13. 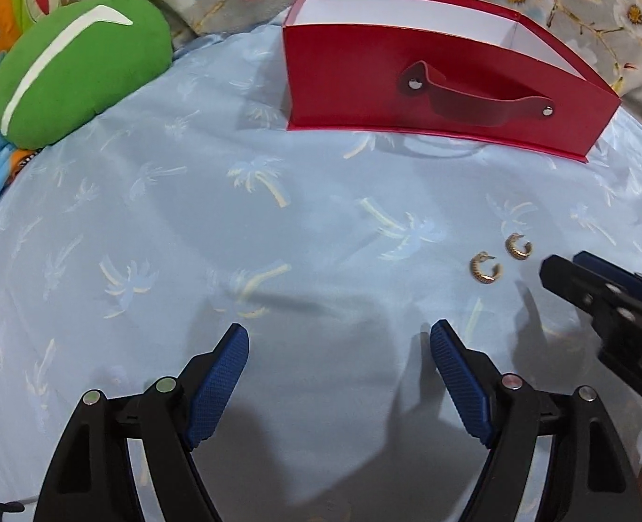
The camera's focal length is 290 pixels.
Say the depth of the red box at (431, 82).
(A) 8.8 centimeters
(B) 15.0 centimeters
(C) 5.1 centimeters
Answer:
B
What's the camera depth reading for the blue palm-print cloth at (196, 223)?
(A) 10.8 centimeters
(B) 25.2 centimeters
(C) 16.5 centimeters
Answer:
C
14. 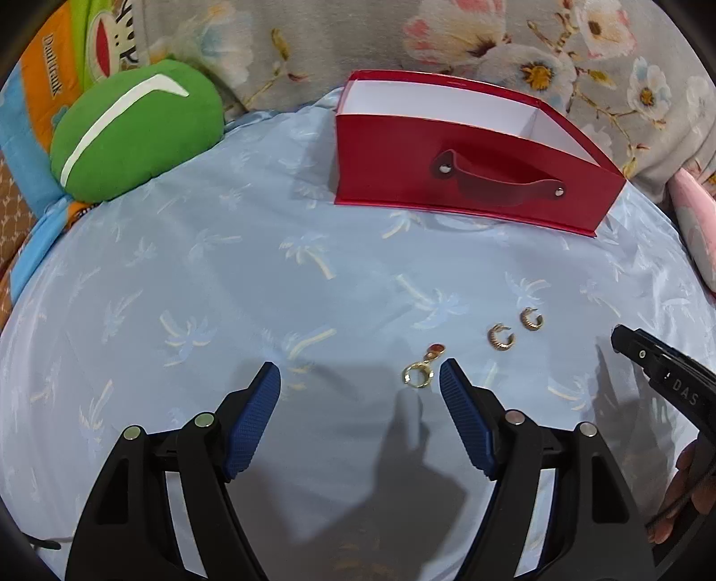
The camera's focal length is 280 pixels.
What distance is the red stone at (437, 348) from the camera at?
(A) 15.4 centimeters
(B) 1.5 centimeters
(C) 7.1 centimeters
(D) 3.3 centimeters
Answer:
A
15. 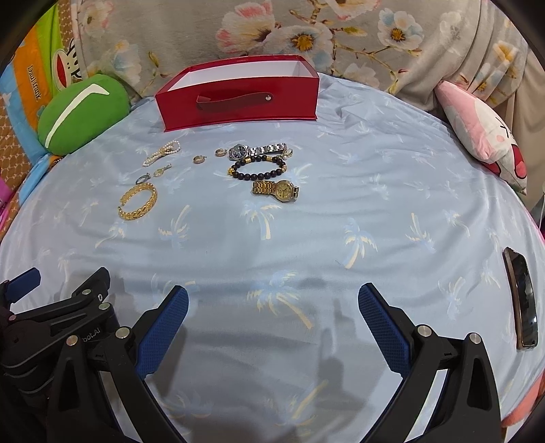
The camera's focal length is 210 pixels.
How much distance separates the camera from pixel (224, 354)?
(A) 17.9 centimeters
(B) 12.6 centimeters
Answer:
B
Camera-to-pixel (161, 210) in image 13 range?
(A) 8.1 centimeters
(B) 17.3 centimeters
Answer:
B
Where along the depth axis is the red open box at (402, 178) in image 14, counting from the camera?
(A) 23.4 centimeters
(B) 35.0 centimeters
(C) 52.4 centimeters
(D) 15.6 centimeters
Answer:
A
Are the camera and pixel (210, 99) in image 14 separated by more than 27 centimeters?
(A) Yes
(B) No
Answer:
A
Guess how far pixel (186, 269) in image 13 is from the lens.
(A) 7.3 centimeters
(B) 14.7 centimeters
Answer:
B
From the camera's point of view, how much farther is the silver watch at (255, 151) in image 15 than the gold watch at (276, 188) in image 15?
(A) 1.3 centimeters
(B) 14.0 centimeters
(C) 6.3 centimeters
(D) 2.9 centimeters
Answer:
C
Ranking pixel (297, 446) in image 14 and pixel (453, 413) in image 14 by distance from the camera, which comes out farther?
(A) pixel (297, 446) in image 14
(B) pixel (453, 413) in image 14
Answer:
A
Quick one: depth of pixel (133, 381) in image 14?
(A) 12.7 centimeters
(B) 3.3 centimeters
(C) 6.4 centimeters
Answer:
A
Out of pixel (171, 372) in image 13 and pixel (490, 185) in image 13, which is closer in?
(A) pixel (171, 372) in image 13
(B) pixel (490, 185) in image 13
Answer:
A
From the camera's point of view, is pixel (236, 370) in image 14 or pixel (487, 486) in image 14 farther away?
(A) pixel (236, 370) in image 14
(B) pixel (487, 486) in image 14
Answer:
A
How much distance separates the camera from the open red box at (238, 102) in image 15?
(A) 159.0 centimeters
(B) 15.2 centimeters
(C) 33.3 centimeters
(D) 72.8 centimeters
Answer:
C
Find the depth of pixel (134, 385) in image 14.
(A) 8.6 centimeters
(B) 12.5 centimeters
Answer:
B
